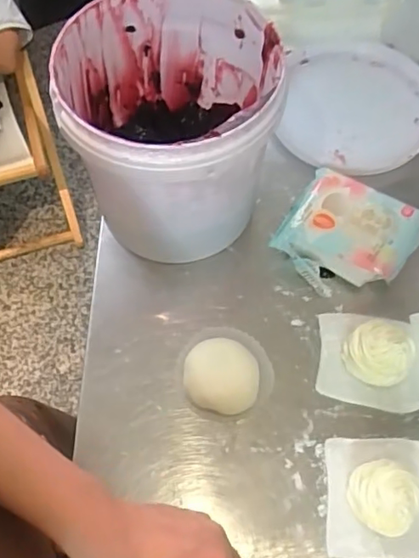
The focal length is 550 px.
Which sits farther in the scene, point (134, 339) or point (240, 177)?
point (134, 339)

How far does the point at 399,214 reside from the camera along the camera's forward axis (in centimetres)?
60.0

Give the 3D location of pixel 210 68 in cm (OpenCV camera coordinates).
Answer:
(0.0, -22.3, 60.6)

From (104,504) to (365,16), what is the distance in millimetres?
702

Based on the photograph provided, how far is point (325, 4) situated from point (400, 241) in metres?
0.361

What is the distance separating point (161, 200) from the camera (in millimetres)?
493

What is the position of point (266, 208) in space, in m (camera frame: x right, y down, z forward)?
(0.067, -0.082, 0.661)

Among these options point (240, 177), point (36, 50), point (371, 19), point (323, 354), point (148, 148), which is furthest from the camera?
point (36, 50)

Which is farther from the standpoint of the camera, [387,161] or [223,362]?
[387,161]

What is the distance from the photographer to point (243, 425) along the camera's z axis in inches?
20.53

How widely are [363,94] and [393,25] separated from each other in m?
0.093

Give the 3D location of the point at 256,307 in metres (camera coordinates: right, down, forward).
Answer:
(0.049, 0.031, 0.583)

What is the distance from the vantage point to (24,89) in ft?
5.028

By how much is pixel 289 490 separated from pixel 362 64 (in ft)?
1.854

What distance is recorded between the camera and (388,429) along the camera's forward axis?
522mm

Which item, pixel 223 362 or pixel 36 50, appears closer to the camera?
pixel 223 362

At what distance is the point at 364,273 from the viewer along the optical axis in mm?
565

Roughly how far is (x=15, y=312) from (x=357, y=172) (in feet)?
3.594

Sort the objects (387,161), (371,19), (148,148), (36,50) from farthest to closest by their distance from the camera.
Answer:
(36,50) → (371,19) → (387,161) → (148,148)

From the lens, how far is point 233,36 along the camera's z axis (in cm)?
55.6

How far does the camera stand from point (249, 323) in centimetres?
57.2

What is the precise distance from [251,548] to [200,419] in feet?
0.400

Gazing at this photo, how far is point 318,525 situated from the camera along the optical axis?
0.478m
